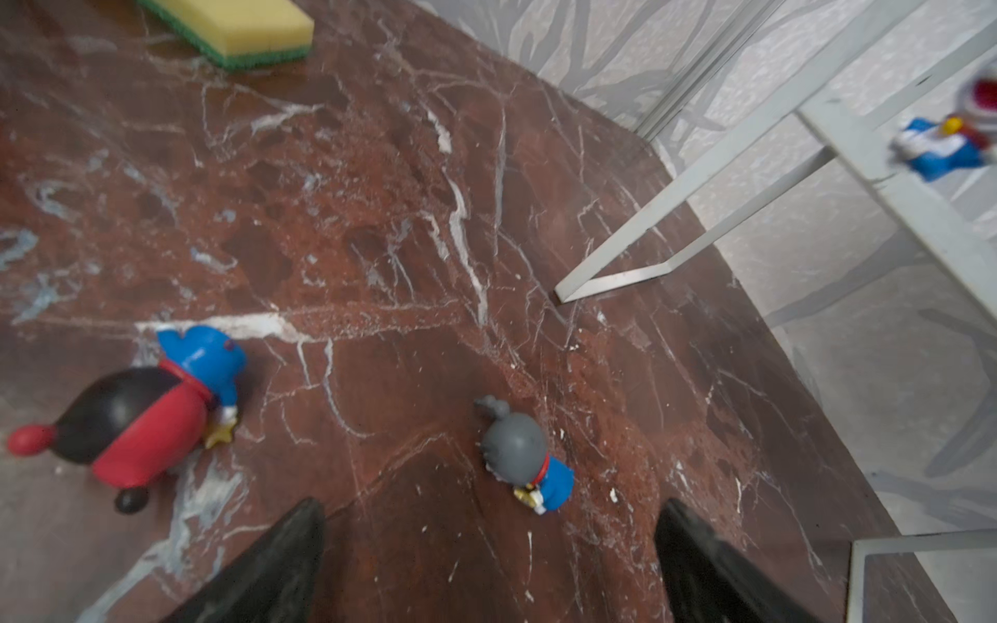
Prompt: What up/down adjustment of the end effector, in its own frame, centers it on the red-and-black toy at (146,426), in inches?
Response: 0.9 in up

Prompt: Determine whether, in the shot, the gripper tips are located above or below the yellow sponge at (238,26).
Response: below

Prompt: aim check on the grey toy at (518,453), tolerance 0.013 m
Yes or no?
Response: no

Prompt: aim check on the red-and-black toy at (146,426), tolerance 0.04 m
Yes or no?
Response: no

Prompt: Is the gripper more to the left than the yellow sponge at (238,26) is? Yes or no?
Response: no

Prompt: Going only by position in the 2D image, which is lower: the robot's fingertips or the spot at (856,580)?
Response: the spot at (856,580)

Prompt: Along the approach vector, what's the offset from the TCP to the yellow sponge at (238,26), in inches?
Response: 6.9 in

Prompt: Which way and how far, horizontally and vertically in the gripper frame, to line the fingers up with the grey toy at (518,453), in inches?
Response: 0.6 in right, 1.1 in down

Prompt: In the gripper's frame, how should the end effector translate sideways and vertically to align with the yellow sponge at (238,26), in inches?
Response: 5.2 in left, 5.2 in up

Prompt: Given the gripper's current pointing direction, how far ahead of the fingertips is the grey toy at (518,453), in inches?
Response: 1.8 in

